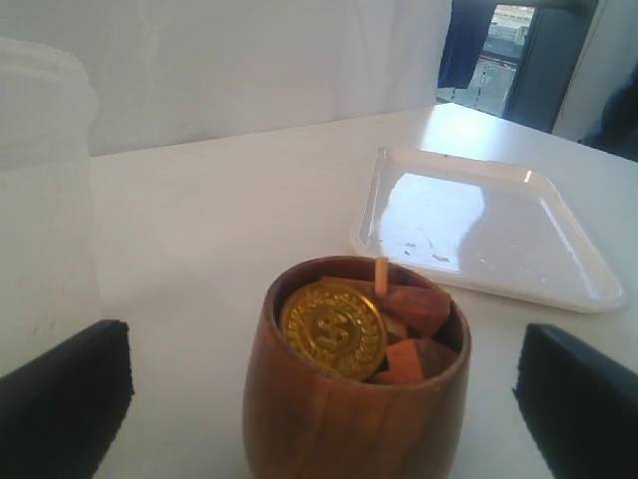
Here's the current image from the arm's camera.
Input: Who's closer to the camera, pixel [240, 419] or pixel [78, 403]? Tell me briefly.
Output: Going with pixel [78, 403].
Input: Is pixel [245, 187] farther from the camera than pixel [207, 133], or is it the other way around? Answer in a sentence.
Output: Pixel [207, 133] is the more distant one.
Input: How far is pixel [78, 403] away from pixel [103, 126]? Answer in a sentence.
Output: I'd say 38.9 cm.
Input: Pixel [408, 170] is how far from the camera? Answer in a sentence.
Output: That's 49.9 cm.
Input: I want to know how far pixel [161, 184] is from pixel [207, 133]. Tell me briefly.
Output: Somewhere around 12.1 cm.
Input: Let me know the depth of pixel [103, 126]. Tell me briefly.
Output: About 43.7 cm from the camera.
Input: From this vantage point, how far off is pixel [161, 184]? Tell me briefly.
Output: Close to 40.9 cm.
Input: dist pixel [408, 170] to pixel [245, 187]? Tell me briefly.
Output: approx 17.3 cm
